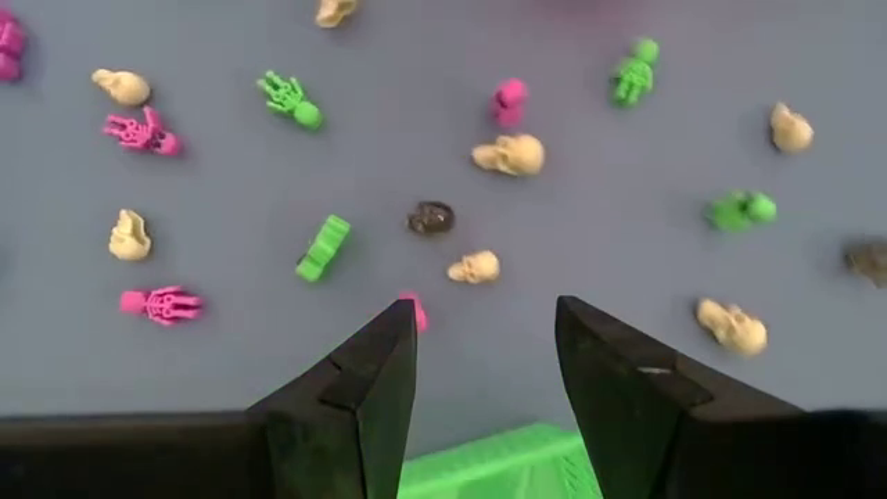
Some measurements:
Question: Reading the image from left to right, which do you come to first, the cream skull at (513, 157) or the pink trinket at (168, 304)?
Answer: The pink trinket

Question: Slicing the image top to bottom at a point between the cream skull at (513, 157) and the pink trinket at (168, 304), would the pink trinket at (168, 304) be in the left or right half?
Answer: Left

